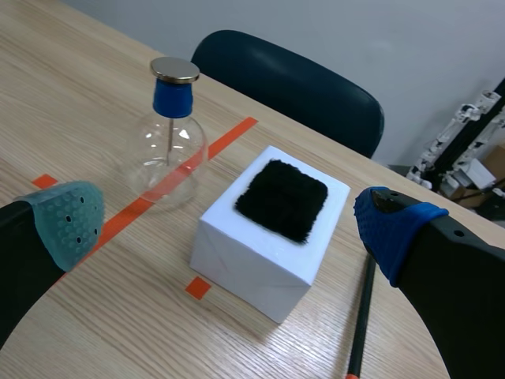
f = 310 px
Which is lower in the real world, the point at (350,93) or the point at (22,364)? The point at (22,364).
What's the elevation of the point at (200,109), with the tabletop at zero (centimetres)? Approximately 0.0 centimeters.
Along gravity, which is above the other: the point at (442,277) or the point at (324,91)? The point at (442,277).
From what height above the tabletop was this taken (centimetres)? Approximately 29.1 centimeters.
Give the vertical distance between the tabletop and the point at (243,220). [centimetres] Approximately 8.0 centimeters.
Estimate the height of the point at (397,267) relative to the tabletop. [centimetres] Approximately 22.3 centimeters.
